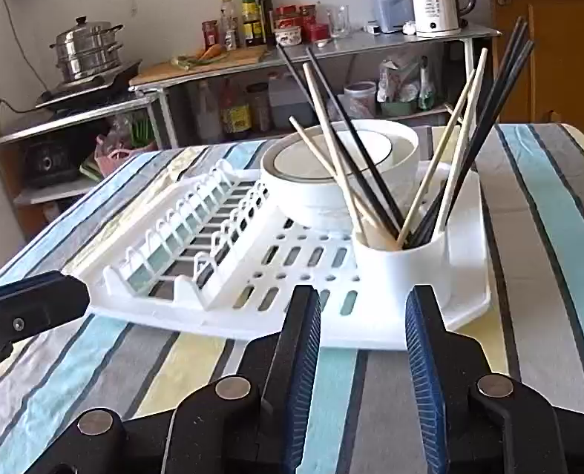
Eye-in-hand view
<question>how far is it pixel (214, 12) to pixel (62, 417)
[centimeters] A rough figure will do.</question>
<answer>169 centimeters</answer>
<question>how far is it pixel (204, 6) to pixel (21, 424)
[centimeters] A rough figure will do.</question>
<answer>170 centimeters</answer>
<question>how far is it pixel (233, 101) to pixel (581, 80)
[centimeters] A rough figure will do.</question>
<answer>135 centimeters</answer>
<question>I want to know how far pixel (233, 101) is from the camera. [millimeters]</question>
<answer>1686 millimeters</answer>
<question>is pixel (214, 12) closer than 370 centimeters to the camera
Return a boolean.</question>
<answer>True</answer>
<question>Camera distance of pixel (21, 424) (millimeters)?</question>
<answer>296 millimeters</answer>
